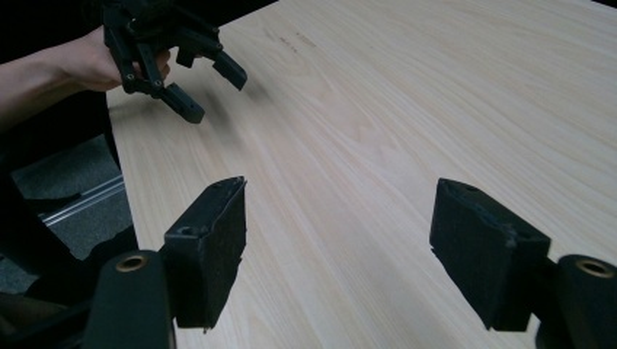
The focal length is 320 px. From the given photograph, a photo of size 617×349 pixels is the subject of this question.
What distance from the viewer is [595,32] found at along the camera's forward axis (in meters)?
0.36

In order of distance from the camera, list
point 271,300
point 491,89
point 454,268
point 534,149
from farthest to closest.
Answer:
point 491,89, point 534,149, point 271,300, point 454,268

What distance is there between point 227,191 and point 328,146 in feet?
0.81

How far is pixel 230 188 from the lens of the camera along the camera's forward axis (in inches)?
3.54

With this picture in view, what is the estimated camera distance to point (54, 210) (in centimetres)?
119.9

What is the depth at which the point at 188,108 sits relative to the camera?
0.981ft

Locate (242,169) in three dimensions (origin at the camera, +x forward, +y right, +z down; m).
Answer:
(0.332, -0.069, -0.005)

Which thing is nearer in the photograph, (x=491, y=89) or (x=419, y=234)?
(x=419, y=234)

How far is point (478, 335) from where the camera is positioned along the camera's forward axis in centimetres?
20.9

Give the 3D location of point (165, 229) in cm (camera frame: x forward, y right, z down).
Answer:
(30.4, -13.8, 5.3)

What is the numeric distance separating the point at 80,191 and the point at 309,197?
1.32 m

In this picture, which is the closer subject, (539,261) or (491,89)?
(539,261)

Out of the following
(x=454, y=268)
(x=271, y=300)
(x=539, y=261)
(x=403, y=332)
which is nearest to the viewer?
(x=539, y=261)

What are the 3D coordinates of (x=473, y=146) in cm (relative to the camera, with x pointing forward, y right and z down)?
(29.8, 15.7, -2.7)

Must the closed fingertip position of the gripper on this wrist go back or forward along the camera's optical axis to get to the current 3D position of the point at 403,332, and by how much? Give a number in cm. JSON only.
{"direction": "forward", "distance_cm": 10.6}

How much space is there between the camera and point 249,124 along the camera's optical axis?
37.2cm

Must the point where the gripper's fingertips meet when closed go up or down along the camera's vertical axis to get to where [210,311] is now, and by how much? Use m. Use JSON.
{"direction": "down", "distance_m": 0.025}

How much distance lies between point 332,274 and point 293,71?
27.3 centimetres

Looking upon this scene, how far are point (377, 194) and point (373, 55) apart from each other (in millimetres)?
209

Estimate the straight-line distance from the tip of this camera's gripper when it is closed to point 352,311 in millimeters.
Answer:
154

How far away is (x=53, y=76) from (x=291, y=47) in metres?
0.29

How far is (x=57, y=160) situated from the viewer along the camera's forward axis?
1.39m

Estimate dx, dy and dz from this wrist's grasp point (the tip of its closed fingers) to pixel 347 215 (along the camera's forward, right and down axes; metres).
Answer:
(0.166, 0.025, 0.030)

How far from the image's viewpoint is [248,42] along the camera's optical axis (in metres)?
0.48

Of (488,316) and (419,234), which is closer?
(488,316)

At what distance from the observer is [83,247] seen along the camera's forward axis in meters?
1.11

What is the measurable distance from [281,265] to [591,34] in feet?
1.42
